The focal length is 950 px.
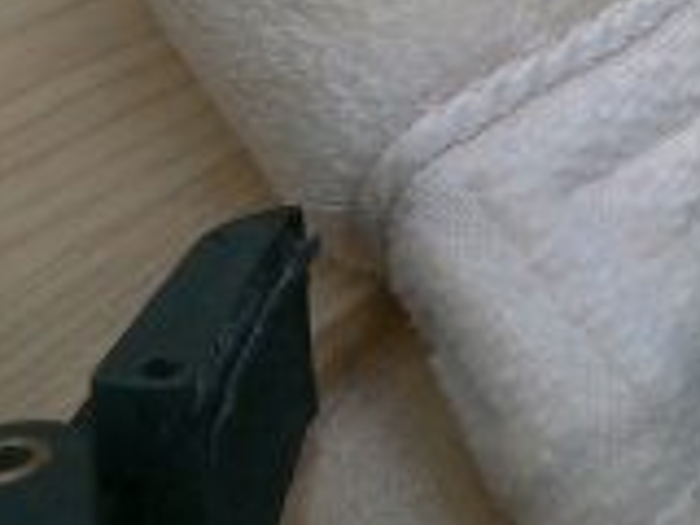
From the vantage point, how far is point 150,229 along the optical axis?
127 mm

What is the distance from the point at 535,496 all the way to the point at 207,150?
0.069m

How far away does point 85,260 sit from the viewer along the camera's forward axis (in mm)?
125

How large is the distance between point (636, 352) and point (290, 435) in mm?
35

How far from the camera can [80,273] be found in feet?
0.408

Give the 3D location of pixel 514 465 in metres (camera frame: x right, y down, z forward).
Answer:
(0.015, 0.019, 0.087)

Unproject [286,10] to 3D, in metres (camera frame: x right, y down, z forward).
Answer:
(-0.006, -0.025, 0.095)

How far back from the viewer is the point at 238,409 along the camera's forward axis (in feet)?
0.251

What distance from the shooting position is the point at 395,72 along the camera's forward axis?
94 mm

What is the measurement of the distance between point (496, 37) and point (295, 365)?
38 mm

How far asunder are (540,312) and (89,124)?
0.074 metres

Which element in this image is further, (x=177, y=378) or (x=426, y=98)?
(x=426, y=98)

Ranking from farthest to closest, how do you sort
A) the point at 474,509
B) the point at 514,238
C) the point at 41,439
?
1. the point at 474,509
2. the point at 514,238
3. the point at 41,439

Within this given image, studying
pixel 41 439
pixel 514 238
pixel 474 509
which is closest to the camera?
pixel 41 439

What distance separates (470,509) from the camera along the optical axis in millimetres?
111

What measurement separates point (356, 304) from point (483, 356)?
0.074 feet

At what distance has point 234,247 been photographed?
3.52 inches

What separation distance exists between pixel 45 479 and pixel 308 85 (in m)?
0.046

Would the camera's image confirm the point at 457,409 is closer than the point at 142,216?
Yes

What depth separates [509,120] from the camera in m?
0.093

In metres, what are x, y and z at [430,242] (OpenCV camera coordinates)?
(0.008, -0.002, 0.091)

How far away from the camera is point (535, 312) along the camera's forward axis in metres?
0.089

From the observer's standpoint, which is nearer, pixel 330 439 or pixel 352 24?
pixel 352 24
